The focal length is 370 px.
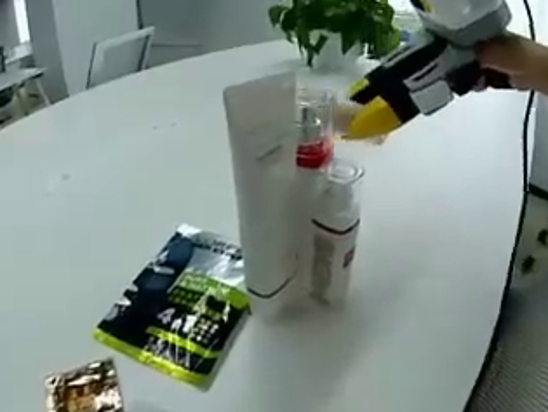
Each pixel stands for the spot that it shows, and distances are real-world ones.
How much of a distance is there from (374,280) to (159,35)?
359.1cm

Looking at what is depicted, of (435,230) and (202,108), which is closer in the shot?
(435,230)

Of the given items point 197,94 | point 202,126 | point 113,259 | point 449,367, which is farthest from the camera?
point 197,94

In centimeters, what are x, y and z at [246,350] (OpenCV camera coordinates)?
(-2.1, 10.9, 26.5)

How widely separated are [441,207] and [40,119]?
0.965 m

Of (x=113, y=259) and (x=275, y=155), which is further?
(x=113, y=259)

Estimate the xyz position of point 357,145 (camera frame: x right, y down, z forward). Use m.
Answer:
(0.133, -0.100, 0.578)

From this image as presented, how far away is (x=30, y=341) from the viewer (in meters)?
0.263

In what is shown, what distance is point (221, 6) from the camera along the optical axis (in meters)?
2.774

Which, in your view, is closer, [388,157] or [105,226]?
[105,226]

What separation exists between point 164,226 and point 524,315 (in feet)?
1.246

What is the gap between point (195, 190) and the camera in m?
0.462

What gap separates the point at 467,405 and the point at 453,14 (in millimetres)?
297

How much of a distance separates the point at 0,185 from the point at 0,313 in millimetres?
355

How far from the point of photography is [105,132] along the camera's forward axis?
0.673 m

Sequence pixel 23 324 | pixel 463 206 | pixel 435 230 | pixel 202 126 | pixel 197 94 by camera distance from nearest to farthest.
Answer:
pixel 23 324
pixel 435 230
pixel 463 206
pixel 202 126
pixel 197 94

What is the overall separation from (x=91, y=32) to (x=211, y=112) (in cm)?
242.8

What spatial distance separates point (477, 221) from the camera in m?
0.410

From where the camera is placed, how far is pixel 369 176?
492 millimetres

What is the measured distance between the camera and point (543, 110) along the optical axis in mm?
1685

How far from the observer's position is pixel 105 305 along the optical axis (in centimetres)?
30.3

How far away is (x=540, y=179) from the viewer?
1861mm

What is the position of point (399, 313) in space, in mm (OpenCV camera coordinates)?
(108, 89, 292)
